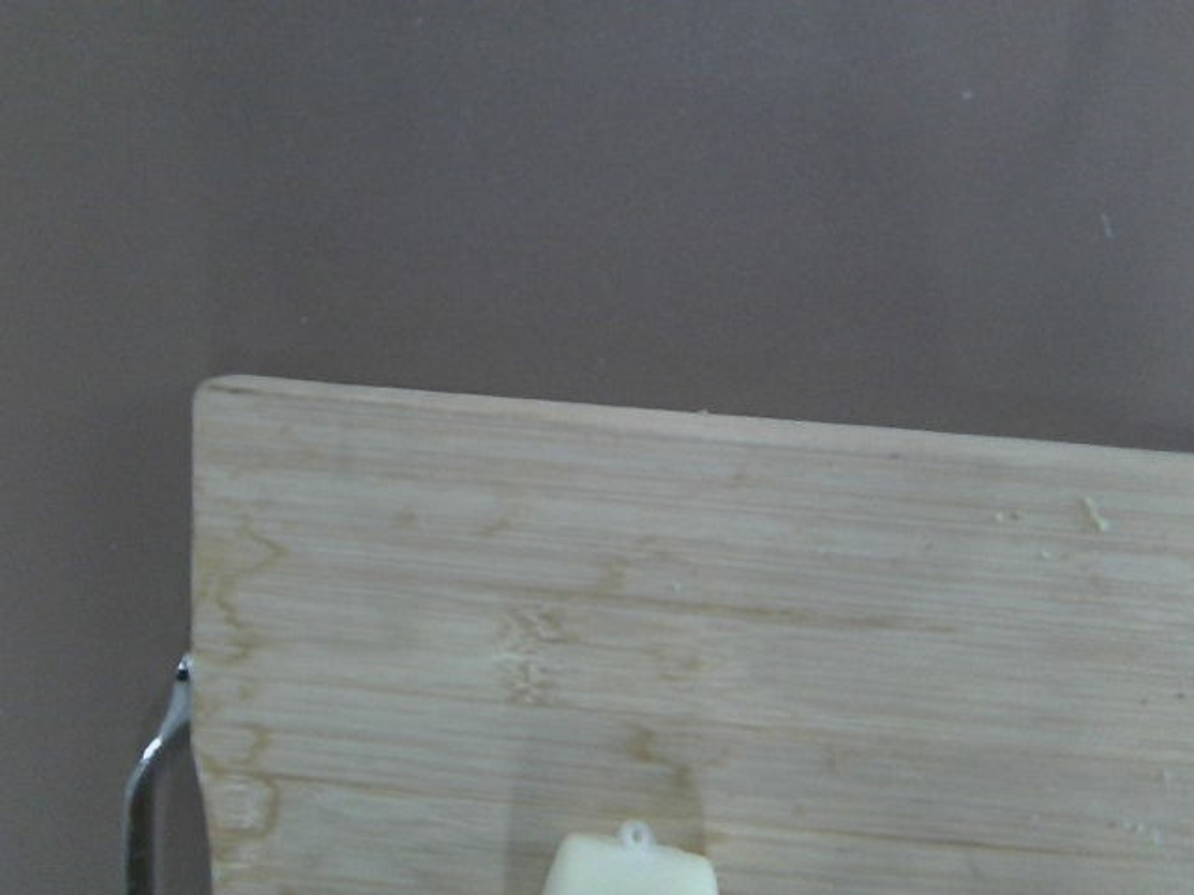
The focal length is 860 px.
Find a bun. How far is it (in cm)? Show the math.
Position in the image: (625, 869)
Endpoints: (555, 857), (706, 857)
Size in the image = 706 - 555 = 151 px
True size ≈ 3.2 cm
Depth = focal length × true size / size in the image = 860 × 3.2 / 151 = 18.2 cm
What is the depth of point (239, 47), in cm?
18.3
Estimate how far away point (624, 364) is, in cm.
19.0
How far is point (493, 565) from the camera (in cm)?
17.6
